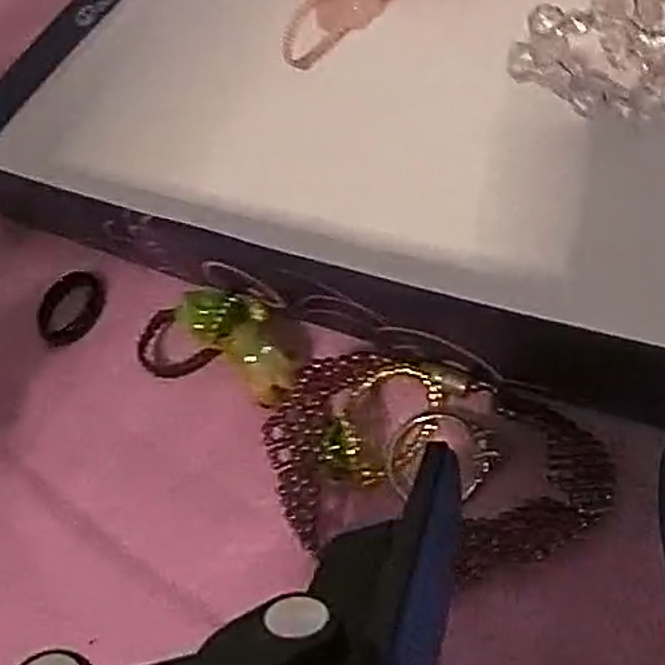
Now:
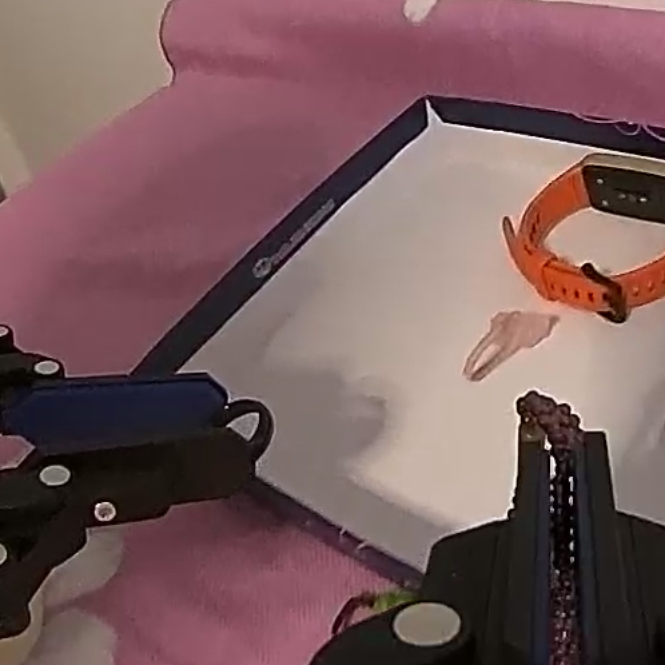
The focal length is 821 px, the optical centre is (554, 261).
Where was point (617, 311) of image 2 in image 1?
out of view
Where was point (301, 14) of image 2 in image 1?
out of view
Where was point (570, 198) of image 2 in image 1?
out of view
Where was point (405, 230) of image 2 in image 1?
out of view
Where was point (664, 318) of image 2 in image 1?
out of view
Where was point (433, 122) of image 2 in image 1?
out of view
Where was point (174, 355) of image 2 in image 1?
out of view
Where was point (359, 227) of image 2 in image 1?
out of view
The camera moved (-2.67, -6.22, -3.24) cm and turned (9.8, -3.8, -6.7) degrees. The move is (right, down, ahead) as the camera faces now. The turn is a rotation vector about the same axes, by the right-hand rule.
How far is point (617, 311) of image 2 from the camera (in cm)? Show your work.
Match in image 1: out of view, so can't triangulate
Depth by eye ≈ 27.1 cm
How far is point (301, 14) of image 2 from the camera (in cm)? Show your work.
Match in image 1: out of view, so can't triangulate
Depth by eye ≈ 48.4 cm
